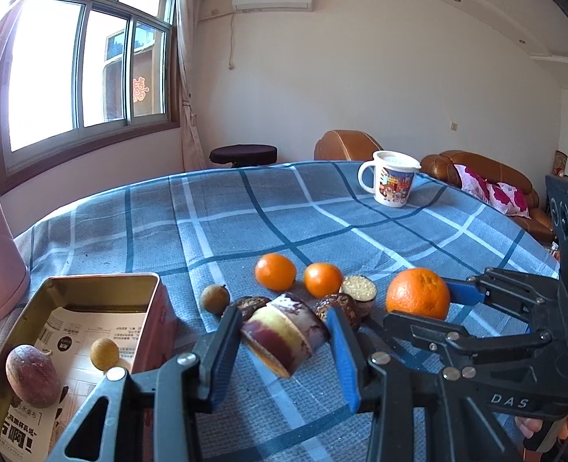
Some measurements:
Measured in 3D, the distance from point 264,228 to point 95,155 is 1329 millimetres.
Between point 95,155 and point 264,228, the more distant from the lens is point 95,155.
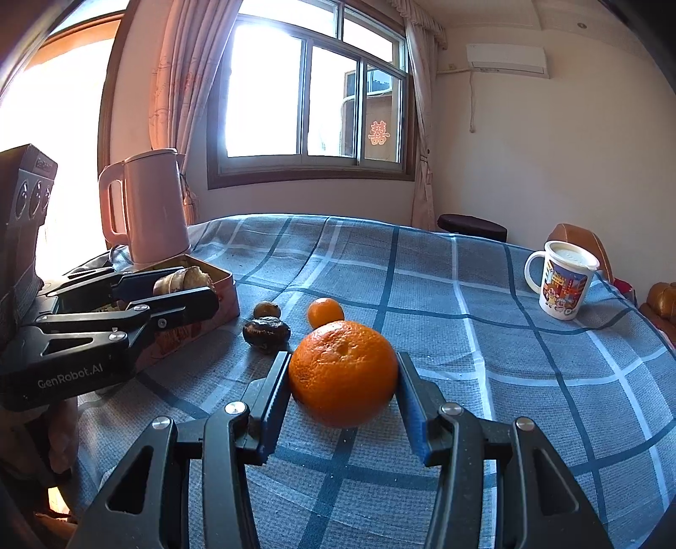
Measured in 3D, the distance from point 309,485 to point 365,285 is 272 millimetres.
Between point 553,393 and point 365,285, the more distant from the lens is point 365,285.
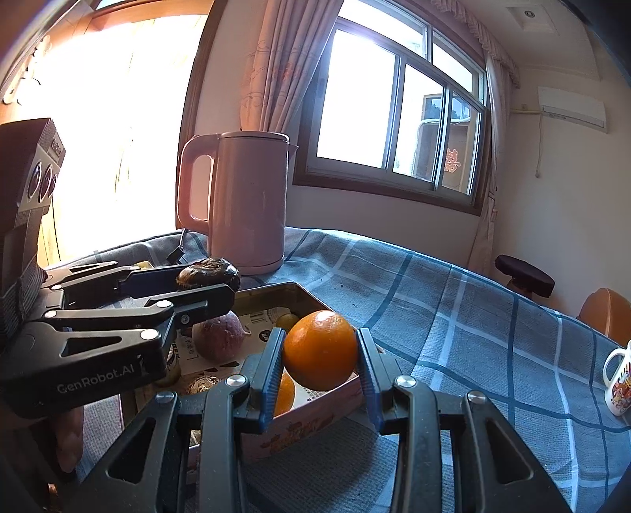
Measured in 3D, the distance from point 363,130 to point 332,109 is 236 millimetres.
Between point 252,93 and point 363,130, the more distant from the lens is point 363,130.
